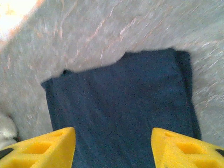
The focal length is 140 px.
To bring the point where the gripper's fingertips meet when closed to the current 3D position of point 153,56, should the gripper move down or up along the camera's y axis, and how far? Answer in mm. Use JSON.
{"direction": "up", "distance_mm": 68}

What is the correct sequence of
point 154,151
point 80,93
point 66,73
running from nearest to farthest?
1. point 154,151
2. point 80,93
3. point 66,73

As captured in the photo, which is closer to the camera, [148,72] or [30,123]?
[148,72]

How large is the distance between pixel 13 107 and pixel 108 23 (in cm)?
40.3

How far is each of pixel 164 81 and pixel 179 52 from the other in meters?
0.044

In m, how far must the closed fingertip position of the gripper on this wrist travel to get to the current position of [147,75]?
0.105

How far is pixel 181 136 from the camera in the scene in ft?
0.249

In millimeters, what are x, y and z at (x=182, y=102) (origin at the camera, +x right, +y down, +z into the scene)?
(82, 23, 163)

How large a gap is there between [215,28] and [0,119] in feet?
1.818

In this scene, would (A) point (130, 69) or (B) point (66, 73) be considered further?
(B) point (66, 73)

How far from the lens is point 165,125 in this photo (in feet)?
0.563

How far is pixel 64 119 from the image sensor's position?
252mm

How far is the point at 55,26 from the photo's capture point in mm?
283

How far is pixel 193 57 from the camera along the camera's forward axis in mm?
170

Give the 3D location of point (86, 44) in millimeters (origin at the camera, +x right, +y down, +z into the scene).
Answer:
(-49, -70, 249)

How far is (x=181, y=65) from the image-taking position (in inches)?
6.53

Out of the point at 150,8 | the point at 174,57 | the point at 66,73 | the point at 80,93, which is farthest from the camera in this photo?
the point at 66,73

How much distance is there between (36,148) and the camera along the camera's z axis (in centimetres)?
7.1

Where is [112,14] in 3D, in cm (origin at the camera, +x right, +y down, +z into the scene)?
(-0.1, -10.9, 21.6)

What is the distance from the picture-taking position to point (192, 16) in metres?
0.165

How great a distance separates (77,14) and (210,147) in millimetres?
268

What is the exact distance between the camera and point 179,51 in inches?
6.96

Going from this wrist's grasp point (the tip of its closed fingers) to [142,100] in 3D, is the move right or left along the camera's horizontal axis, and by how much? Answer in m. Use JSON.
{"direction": "right", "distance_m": 0.039}

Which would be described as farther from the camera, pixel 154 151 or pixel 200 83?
pixel 200 83

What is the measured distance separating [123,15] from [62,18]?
0.439 feet

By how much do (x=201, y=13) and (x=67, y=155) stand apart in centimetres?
19.8

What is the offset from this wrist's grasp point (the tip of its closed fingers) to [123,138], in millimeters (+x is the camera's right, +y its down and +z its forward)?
(14, 47, 108)
